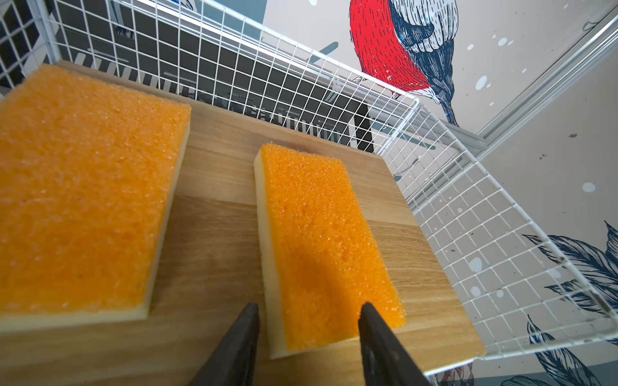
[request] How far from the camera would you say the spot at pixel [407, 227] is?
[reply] 7.8 inches
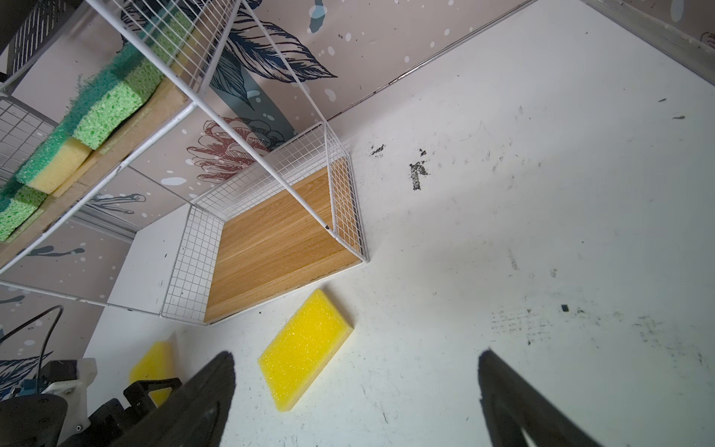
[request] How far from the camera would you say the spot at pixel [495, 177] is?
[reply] 11.9 inches
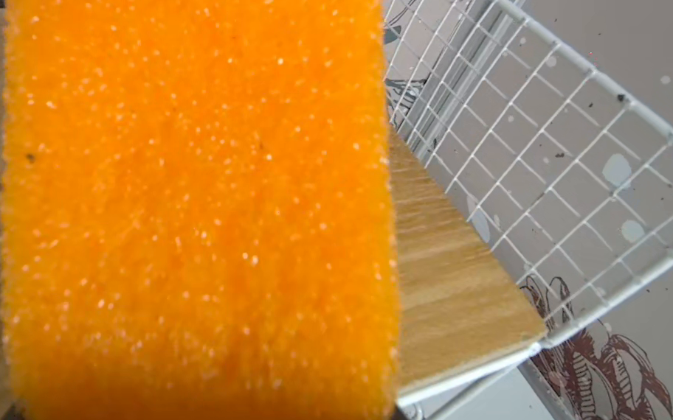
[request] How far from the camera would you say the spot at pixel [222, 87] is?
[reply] 2.6 inches
